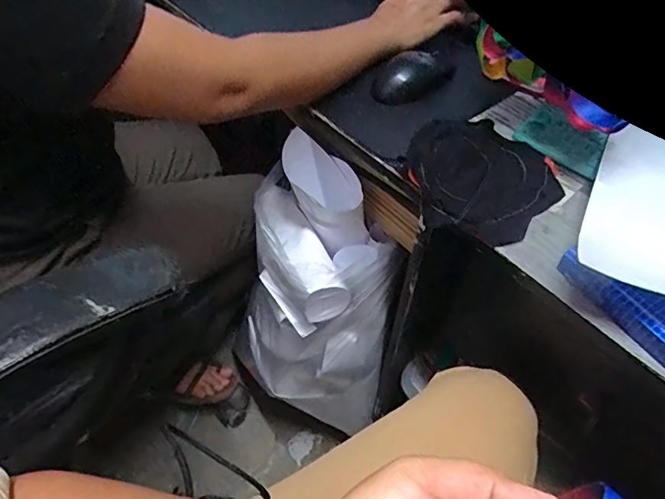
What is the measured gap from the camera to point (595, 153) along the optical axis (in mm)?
505

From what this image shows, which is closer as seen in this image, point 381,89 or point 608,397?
point 608,397

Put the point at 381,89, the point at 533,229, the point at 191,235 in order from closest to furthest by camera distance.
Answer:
the point at 533,229, the point at 381,89, the point at 191,235

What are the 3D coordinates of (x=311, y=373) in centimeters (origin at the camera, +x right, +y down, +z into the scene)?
(-3.0, 17.7, 69.7)

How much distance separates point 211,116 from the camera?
484mm

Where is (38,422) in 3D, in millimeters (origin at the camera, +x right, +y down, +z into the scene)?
(-328, 193, 542)

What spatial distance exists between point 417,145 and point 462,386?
278 millimetres

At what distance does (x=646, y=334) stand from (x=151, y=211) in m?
0.596

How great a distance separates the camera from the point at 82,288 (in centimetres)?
43.6

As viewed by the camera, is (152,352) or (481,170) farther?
(152,352)

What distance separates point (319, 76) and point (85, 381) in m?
0.442

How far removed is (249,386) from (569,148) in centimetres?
75.4

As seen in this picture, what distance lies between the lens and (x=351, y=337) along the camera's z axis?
66.3 cm

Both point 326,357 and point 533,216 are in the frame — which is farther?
point 326,357

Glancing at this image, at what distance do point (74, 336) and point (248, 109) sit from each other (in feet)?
0.891

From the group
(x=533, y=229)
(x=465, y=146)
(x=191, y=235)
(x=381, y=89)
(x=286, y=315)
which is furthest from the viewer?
(x=191, y=235)

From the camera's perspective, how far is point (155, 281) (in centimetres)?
46.5

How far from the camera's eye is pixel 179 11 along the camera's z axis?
72.0cm

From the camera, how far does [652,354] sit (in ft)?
1.215

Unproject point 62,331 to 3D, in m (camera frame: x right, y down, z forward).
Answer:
(-0.226, 0.068, 0.406)

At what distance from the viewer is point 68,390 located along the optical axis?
0.561 meters

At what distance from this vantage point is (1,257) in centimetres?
52.8

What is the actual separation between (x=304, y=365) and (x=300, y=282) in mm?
172
